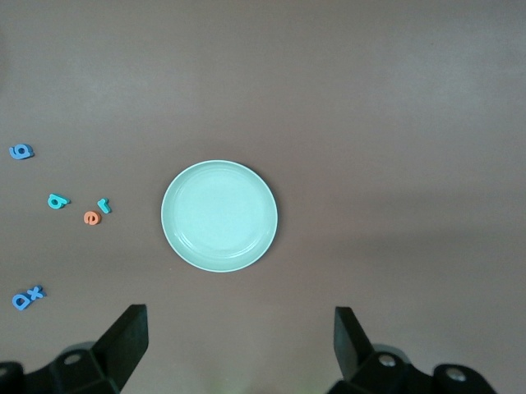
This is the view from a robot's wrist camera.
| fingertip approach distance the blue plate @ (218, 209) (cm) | 40 |
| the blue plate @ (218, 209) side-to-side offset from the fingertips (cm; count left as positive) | 7 |
